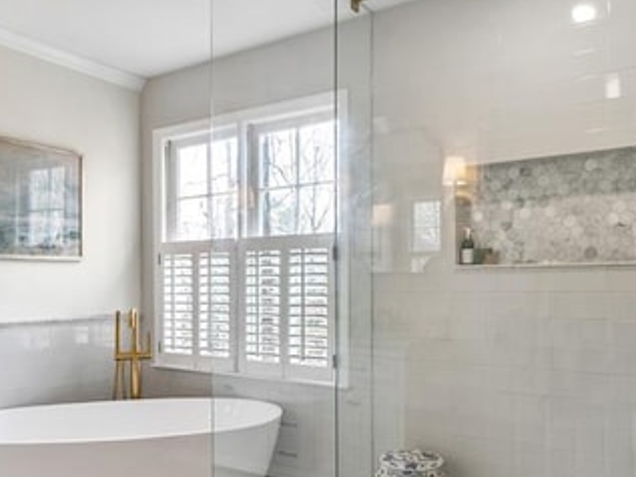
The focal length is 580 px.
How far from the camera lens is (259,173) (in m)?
2.61

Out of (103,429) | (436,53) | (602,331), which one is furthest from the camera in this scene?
(103,429)

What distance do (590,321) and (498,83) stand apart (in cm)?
97

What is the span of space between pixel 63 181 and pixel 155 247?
2.16 feet

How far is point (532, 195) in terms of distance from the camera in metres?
2.23

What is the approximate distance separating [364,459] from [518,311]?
0.91 meters

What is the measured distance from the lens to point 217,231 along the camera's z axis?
111 inches

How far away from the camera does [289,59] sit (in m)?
2.68

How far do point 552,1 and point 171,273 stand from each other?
2474 mm

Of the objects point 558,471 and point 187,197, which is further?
point 187,197

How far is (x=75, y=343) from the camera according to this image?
3.34 m

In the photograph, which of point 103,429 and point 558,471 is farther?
point 103,429

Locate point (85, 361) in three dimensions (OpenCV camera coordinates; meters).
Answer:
(-1.37, 0.74, 3.39)

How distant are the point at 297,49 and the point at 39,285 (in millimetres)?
1893

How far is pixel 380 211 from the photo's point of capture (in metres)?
2.54

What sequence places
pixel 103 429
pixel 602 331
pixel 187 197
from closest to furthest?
1. pixel 602 331
2. pixel 103 429
3. pixel 187 197

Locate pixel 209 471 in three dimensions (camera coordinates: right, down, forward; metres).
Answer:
(-0.47, 1.01, 2.41)

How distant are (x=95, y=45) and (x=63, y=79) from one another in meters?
0.30

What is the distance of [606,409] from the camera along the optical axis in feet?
6.60

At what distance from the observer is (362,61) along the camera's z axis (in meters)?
2.63

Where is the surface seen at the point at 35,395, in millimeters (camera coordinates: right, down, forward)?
(-1541, 867, 3110)

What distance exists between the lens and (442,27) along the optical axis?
2473 millimetres

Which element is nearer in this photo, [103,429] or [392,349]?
[392,349]
